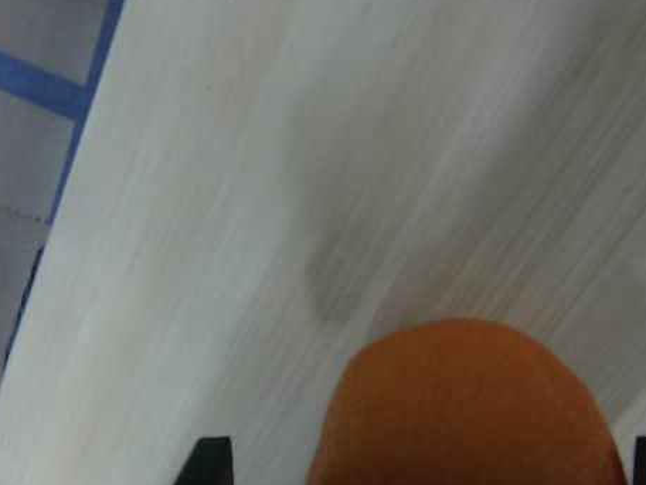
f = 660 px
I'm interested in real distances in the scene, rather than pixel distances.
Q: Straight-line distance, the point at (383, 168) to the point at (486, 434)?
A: 6.5 cm
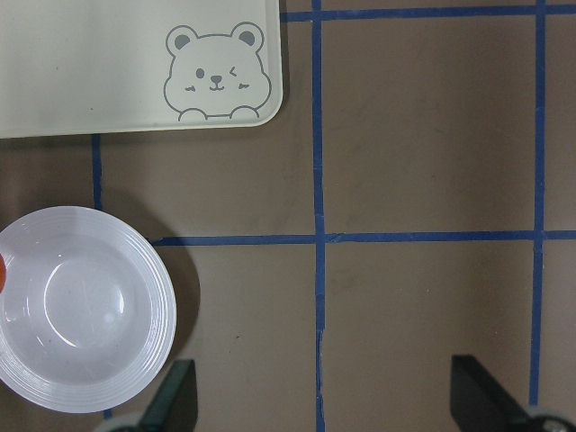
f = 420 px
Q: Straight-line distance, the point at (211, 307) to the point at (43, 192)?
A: 22.8 cm
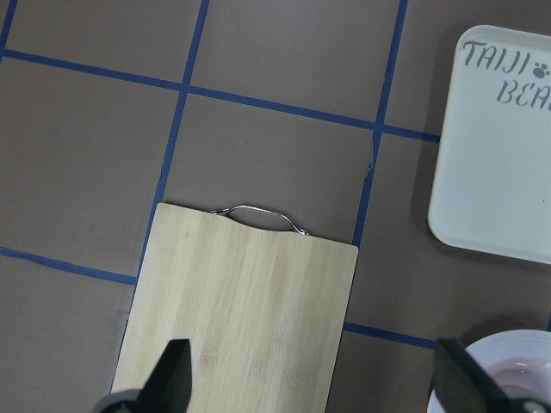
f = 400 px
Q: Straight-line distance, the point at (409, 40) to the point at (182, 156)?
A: 31.1 cm
